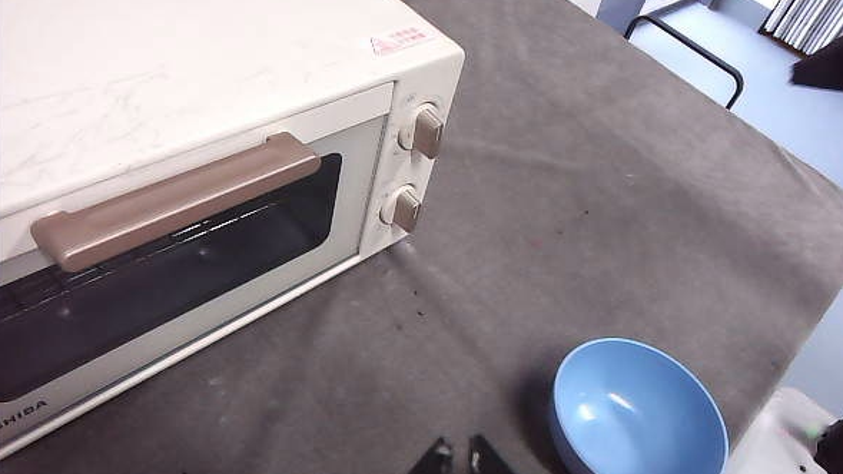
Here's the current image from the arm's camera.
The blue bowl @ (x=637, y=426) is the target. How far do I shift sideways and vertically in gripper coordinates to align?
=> It's 14.2 centimetres right and 20.6 centimetres down.
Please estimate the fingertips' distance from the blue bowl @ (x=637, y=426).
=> Looks like 42.3 centimetres.
